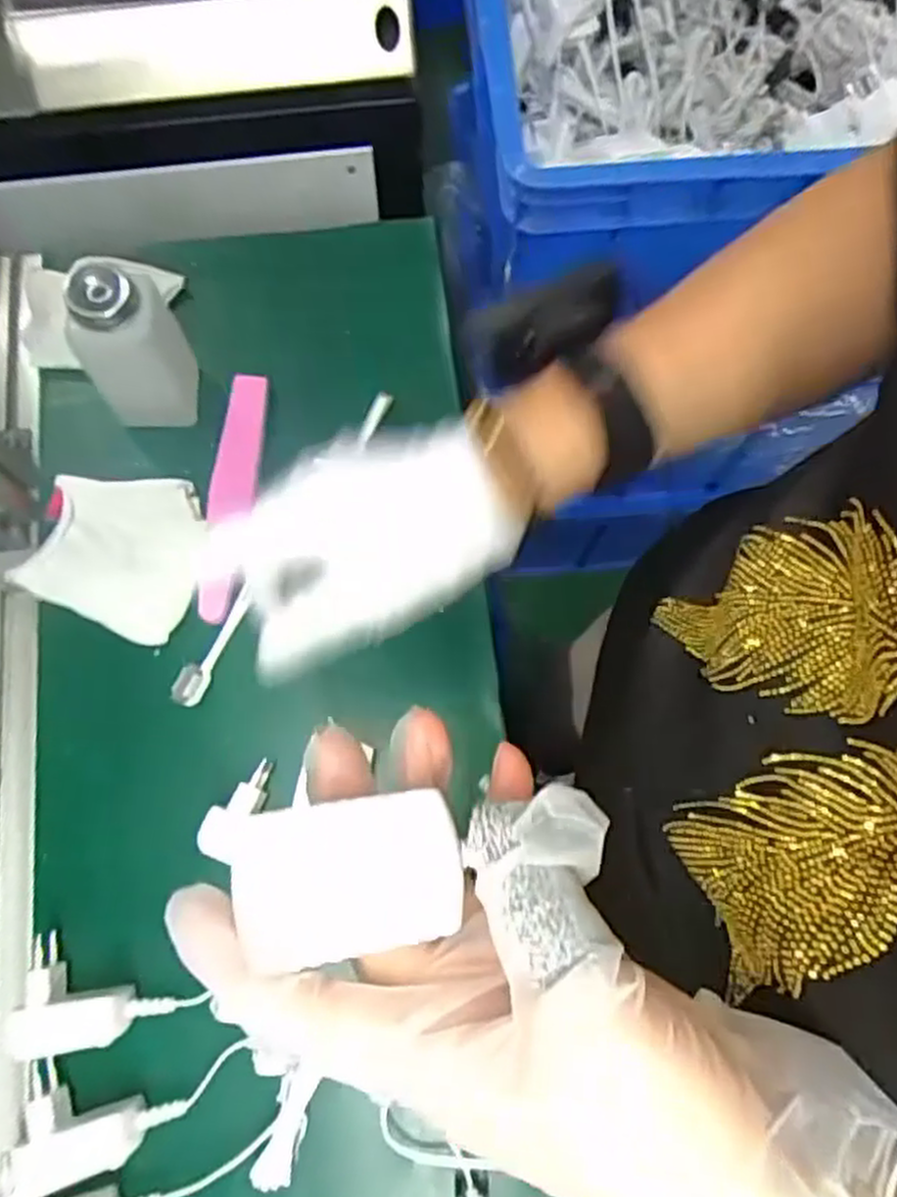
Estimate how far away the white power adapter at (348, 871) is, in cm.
21.0
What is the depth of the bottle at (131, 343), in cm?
49.8
